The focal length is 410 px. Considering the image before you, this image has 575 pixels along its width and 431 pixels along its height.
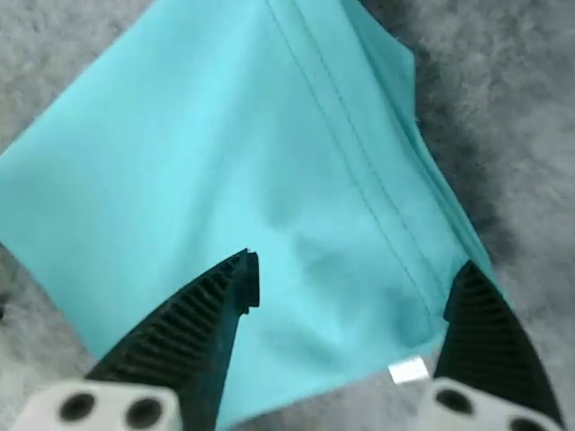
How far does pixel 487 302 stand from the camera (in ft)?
0.341

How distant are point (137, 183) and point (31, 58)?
66 mm

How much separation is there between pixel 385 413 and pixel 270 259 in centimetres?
8.9

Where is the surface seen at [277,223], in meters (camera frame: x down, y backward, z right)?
(0.005, -0.152, -0.002)

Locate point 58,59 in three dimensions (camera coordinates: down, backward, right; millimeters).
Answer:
(-59, -161, -88)

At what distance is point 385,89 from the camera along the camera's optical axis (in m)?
0.129

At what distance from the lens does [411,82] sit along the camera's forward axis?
0.131 metres

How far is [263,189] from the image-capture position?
14.9 cm

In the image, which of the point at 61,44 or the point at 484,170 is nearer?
the point at 484,170

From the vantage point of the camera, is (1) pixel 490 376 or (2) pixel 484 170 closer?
(1) pixel 490 376

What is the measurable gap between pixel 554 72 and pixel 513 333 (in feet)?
0.262

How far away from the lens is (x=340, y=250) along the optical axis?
0.149 meters

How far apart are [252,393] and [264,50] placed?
147mm

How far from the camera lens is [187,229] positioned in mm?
164

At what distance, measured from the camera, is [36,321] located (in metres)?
0.217

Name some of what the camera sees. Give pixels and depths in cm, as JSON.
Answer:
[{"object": "teal shirt", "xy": [225, 161], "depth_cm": 15.0}, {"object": "small white label", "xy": [408, 370], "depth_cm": 16.9}]

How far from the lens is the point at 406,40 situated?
128 millimetres

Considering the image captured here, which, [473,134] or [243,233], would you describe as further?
[243,233]
